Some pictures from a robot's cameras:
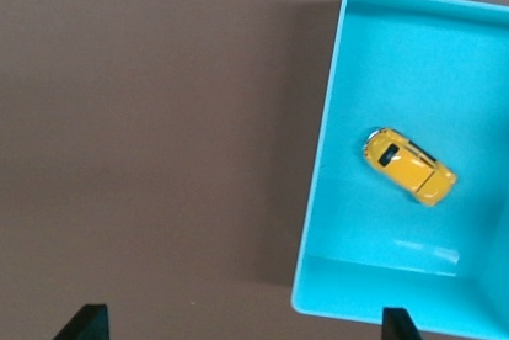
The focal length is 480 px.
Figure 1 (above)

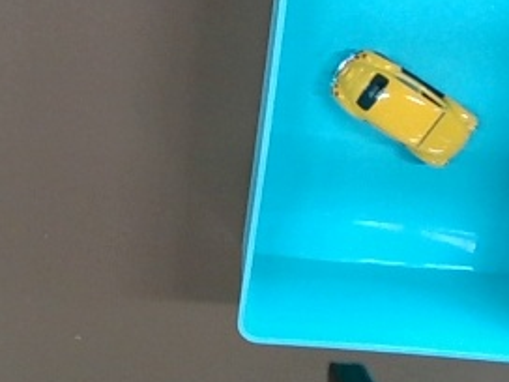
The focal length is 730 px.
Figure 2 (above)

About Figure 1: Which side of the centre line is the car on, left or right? right
